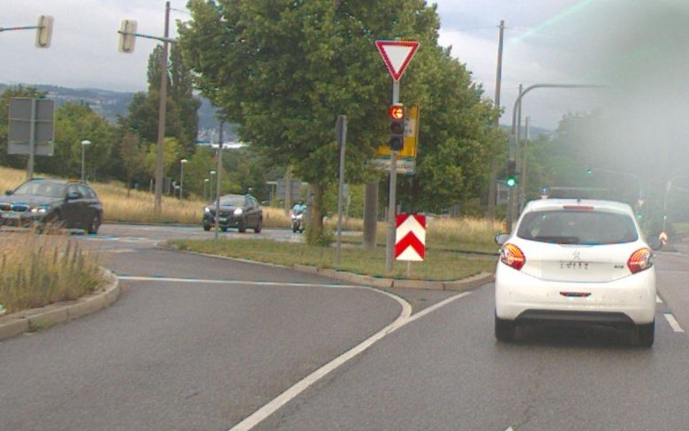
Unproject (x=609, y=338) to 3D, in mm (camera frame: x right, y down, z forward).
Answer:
(2903, 1299, 15523)

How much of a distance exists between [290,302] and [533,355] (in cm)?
670

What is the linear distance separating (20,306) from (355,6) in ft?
75.7

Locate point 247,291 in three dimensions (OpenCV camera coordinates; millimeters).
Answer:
(-1401, 1071, 21528)

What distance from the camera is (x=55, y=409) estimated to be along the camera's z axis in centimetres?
1022

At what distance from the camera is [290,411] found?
394 inches

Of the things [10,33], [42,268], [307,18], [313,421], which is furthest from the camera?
[10,33]

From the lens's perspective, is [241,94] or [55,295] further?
[241,94]

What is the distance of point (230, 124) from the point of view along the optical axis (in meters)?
39.3

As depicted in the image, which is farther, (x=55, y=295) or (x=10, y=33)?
(x=10, y=33)

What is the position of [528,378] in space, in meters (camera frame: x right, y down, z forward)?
(1.52, 1.30, 11.84)

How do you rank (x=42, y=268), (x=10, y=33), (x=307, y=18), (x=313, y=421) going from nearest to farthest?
(x=313, y=421) → (x=42, y=268) → (x=307, y=18) → (x=10, y=33)

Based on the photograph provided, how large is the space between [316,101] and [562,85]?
11399mm

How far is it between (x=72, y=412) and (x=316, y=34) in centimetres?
2767

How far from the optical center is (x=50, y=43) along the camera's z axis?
49.3 meters

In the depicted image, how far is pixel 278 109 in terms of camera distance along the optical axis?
1519 inches

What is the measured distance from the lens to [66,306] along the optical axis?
16651 mm

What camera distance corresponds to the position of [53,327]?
1529 centimetres

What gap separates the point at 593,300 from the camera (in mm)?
13609

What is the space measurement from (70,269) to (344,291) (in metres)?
6.19

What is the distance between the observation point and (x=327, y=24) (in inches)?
1461

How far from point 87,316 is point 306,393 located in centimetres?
633

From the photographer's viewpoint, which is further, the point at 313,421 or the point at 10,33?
the point at 10,33
